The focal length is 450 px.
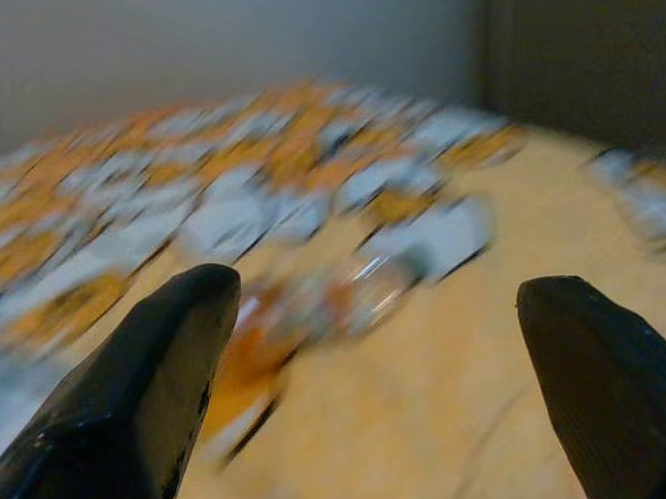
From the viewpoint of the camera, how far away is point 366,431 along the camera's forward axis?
26.9 centimetres

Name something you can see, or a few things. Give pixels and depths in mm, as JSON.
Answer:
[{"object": "orange label", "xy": [317, 307], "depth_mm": 360}]

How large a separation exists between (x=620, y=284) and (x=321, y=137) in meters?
0.527

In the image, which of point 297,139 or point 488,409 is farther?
point 297,139

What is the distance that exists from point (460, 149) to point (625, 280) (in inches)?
12.03

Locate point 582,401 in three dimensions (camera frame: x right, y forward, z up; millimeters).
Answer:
(43, 76, -26)

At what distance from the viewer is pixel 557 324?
3.35 inches

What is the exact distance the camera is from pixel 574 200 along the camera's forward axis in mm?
441

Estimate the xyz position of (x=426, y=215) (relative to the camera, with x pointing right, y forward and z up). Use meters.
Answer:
(0.096, 0.458, 0.035)

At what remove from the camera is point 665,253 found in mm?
356

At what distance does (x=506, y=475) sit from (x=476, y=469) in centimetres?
1.6

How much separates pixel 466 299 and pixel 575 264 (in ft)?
0.326

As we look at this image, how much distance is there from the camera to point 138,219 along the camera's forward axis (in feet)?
1.979

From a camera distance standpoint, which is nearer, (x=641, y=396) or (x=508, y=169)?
(x=641, y=396)

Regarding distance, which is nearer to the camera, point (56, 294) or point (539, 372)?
point (539, 372)

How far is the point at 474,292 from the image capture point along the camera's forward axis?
35.2 cm

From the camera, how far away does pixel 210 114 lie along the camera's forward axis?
43.00 inches

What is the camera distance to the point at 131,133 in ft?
3.458
